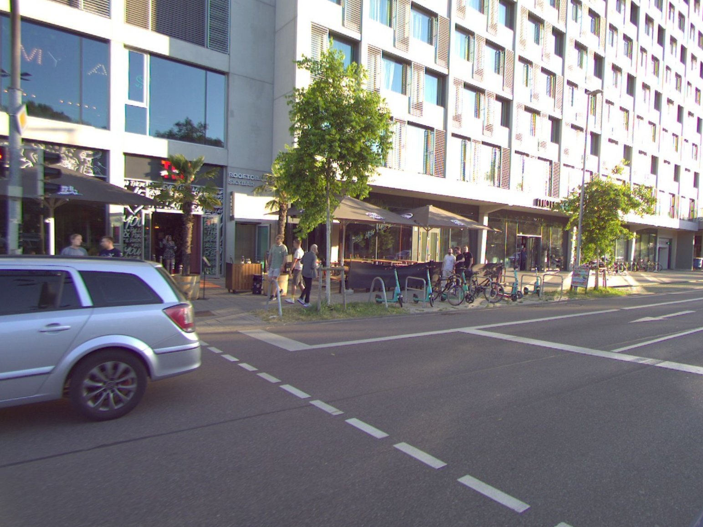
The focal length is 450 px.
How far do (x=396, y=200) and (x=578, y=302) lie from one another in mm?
11299

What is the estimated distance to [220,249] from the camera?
59.7ft

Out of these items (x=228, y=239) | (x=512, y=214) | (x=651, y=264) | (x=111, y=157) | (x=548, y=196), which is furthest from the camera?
(x=651, y=264)

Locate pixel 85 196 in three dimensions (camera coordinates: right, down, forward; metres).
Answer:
(-6.54, -1.58, 11.49)

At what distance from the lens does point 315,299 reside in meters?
12.3

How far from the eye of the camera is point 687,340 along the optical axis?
8.30 meters

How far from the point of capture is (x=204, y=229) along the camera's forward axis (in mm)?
21465

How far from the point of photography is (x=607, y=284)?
21955 mm

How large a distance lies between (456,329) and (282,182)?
6.03 meters

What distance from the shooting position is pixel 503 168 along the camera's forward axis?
86.6 feet

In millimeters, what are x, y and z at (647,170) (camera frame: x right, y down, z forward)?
(25886, -7823, 38368)

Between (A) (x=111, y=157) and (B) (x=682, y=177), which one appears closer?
(A) (x=111, y=157)

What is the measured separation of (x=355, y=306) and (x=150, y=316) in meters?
8.21

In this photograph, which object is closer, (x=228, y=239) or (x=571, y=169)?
(x=228, y=239)

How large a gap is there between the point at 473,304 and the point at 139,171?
42.3 ft

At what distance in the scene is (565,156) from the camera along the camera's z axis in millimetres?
30248

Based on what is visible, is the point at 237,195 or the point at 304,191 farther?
the point at 237,195

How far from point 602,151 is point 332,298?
2903cm

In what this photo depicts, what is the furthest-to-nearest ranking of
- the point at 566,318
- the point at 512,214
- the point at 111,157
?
the point at 512,214, the point at 111,157, the point at 566,318

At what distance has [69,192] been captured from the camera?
37.6 feet

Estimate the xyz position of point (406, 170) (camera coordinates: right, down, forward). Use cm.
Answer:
(267, -433, 2183)

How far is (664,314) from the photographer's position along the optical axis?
12545 mm

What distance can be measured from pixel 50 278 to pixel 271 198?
1069 centimetres
